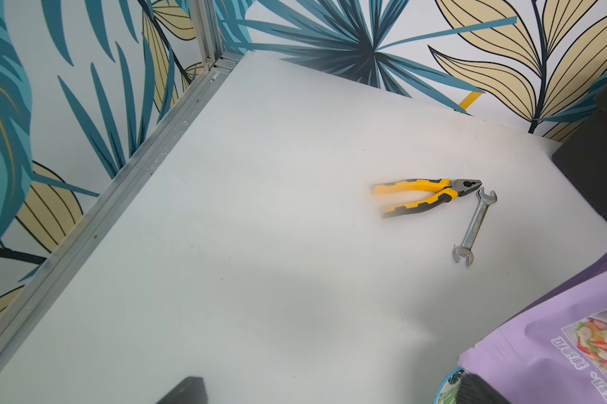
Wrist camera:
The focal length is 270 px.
the lilac pouch at (598, 360) along-axis offset from fingertips = 2.1 inches
left or right from the gripper to the lilac pouch at (598, 360) = Right
gripper advance needed to reach the steel wrench at (461, 252) = 9.6 inches
